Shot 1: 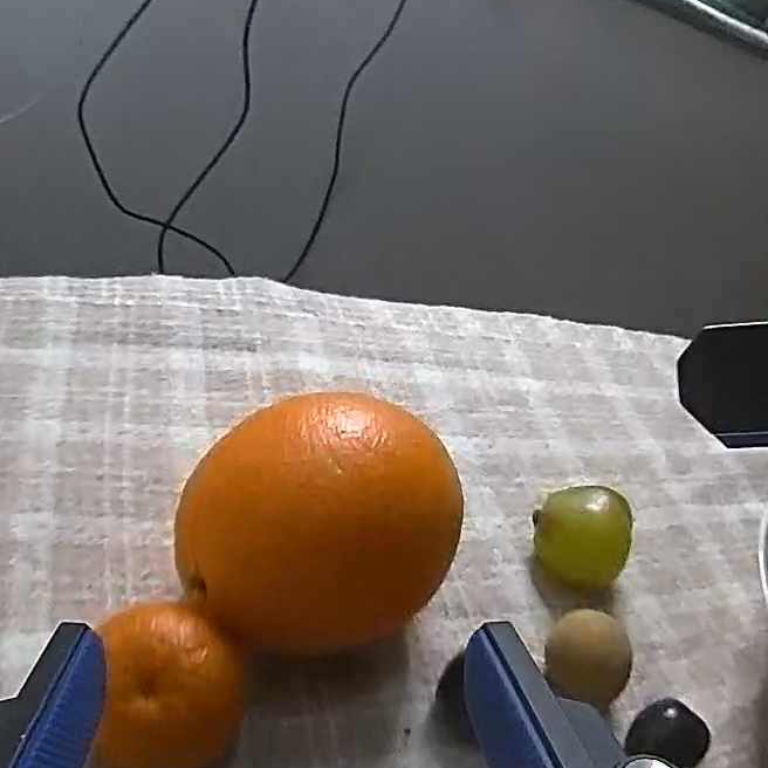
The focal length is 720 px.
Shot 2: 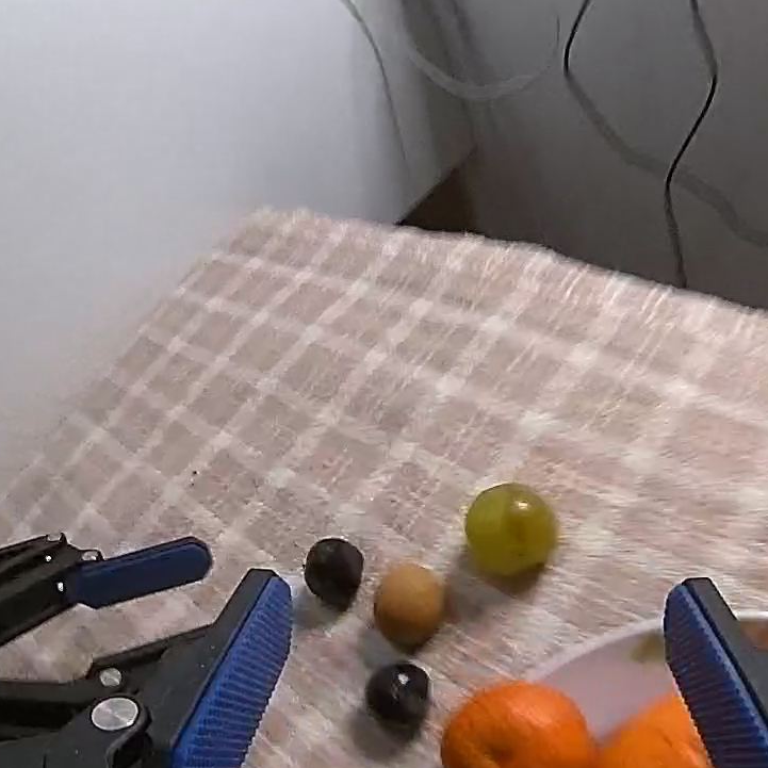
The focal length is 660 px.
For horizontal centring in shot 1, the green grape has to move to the left.
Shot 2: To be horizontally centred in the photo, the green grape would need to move left.
